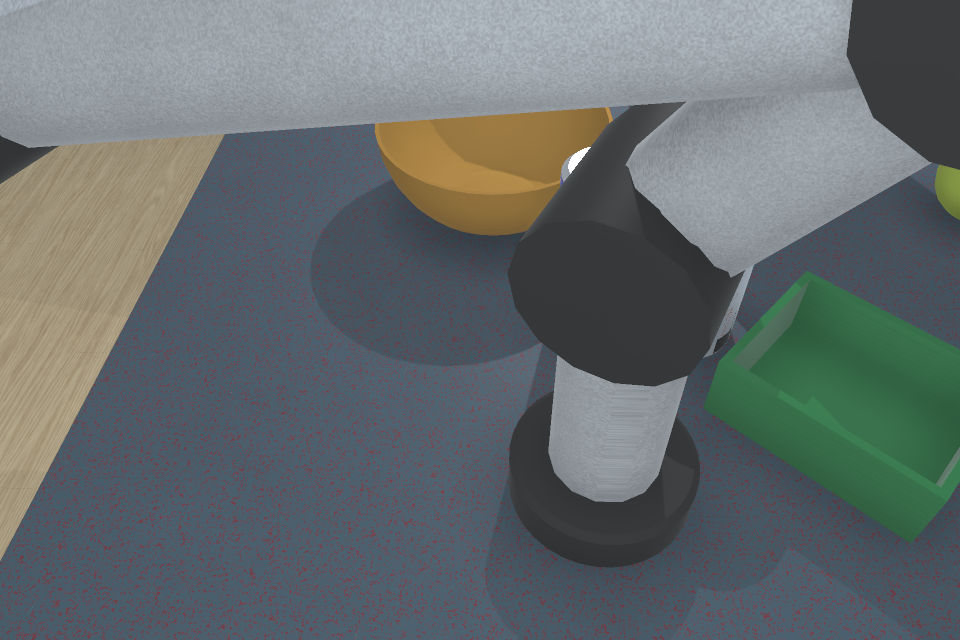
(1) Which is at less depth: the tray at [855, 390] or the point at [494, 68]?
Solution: The point at [494, 68].
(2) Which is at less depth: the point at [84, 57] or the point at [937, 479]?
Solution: The point at [84, 57].
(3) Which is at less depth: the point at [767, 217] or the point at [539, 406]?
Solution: The point at [767, 217].
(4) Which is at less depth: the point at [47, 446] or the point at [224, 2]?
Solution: The point at [224, 2].
